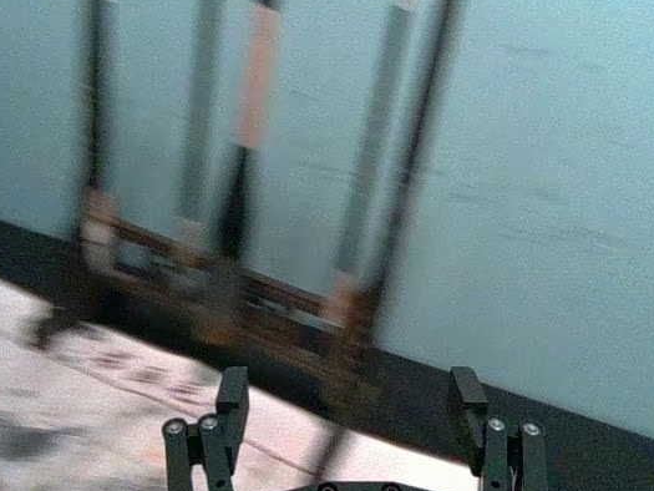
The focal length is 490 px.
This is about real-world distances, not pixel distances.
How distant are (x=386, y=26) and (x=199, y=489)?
35.9 centimetres

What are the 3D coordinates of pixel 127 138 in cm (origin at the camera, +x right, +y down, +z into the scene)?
(-20.5, -11.0, 49.9)

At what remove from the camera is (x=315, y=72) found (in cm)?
41.7

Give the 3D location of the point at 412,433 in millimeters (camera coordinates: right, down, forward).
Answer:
(65, 142, 376)

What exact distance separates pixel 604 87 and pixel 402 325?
0.255m

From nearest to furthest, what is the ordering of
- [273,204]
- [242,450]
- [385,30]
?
[242,450] → [385,30] → [273,204]

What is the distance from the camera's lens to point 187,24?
0.439m

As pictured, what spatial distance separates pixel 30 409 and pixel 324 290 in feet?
0.830

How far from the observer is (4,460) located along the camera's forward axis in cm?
29.9

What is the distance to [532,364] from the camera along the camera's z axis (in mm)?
432

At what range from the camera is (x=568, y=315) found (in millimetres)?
410

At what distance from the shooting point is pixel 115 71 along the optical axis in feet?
1.558

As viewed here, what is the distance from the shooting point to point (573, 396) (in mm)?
430

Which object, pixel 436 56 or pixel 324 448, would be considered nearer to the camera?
pixel 436 56

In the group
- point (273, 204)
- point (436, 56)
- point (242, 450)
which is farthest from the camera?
point (273, 204)

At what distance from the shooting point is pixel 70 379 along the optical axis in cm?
36.8

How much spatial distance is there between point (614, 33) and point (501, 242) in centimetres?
17.4

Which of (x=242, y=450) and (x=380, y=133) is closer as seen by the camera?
(x=242, y=450)

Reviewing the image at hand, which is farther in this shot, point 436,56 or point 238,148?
point 238,148

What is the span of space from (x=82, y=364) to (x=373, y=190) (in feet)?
0.906

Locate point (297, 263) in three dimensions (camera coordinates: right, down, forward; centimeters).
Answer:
(-2.9, 1.7, 47.7)

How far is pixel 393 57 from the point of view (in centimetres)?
39.3

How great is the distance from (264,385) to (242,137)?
20.4 cm
